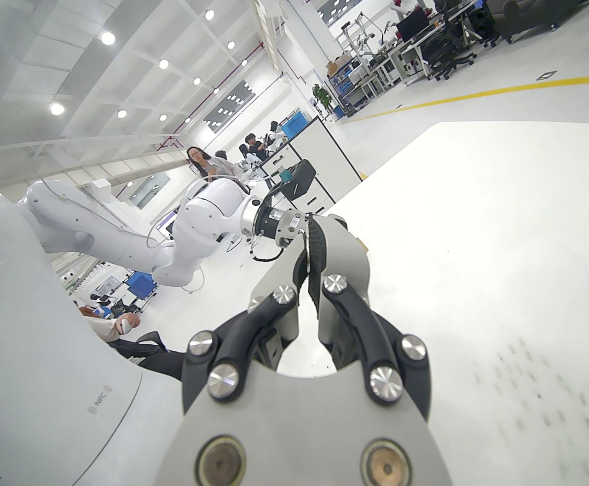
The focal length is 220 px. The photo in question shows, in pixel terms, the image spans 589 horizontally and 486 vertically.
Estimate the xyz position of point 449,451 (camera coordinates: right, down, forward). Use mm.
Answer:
(116, 169, 148)

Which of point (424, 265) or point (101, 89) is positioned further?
point (101, 89)

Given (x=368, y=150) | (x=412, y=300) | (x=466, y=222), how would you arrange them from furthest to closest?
(x=368, y=150)
(x=466, y=222)
(x=412, y=300)

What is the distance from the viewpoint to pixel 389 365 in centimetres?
6.7

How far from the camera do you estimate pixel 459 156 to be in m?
0.43

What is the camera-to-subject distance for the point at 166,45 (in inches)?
150.53

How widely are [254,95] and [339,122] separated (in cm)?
252.9

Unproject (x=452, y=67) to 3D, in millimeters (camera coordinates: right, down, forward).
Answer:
(2587, -2687, 3440)

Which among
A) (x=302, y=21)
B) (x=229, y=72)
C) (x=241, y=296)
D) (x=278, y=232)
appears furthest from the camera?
(x=229, y=72)

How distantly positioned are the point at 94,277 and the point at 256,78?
252.81 inches

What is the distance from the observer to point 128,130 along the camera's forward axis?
504.2 centimetres

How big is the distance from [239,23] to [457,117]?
528.5cm

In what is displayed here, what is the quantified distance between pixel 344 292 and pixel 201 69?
6.87m

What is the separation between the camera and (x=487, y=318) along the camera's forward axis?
0.20m

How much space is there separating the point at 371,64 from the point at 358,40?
71.9 cm

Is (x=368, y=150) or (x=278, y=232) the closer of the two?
(x=278, y=232)

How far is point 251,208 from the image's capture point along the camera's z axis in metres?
0.39

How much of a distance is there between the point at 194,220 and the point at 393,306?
14.17 inches

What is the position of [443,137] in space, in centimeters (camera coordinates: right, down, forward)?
(35.8, -22.4, 52.1)

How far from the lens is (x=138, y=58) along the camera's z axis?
360.7cm

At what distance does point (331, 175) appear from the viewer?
7.645 feet

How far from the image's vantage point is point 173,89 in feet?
16.63

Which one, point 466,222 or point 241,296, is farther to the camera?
point 241,296
